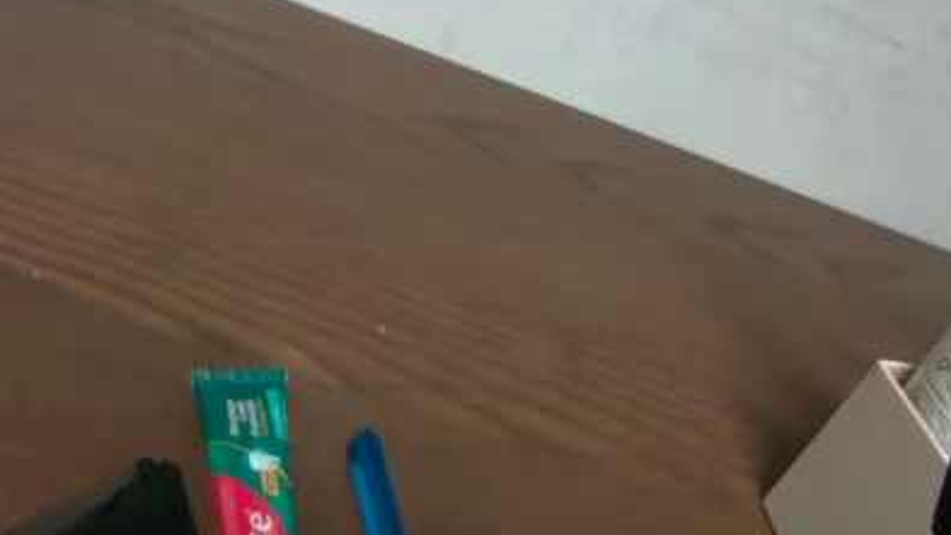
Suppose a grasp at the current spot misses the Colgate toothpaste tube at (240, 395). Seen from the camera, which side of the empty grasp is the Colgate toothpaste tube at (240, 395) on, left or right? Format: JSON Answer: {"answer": "left"}
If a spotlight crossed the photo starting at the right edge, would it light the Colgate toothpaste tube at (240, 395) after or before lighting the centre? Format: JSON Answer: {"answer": "after"}
